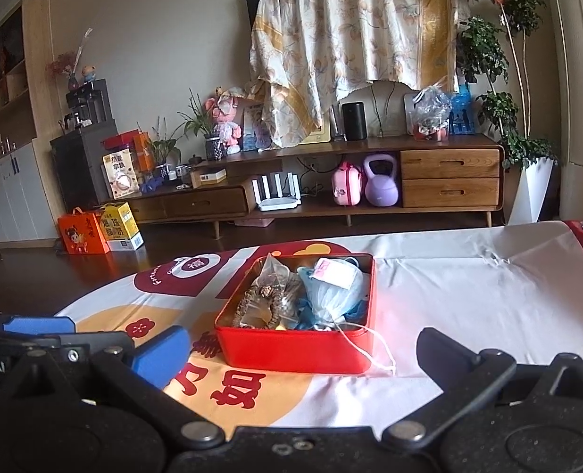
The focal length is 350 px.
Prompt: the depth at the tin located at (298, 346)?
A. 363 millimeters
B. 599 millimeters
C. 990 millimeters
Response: A. 363 millimeters

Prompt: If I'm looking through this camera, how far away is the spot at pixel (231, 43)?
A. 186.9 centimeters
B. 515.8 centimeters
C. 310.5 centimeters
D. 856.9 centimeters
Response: A. 186.9 centimeters

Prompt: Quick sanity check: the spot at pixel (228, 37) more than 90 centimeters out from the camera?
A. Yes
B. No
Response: A. Yes

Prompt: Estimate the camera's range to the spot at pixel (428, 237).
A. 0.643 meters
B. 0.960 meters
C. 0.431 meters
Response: A. 0.643 meters

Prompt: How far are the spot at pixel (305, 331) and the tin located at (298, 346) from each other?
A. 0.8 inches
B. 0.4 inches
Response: A. 0.8 inches

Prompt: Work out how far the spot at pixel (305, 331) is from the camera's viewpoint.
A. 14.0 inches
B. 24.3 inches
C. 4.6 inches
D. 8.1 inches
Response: A. 14.0 inches

